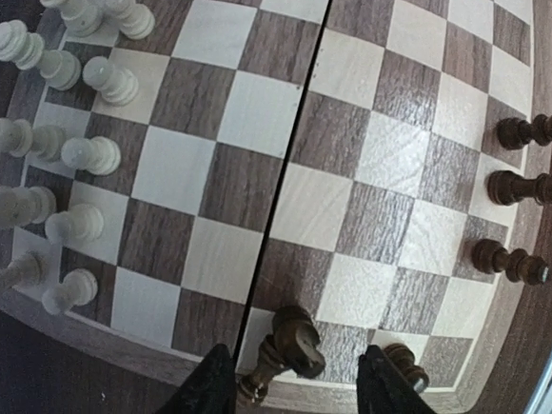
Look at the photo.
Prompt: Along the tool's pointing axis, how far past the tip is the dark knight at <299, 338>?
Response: approximately 0.3 inches

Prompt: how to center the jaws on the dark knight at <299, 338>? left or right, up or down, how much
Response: right: 0.0 inches, up: 0.1 inches

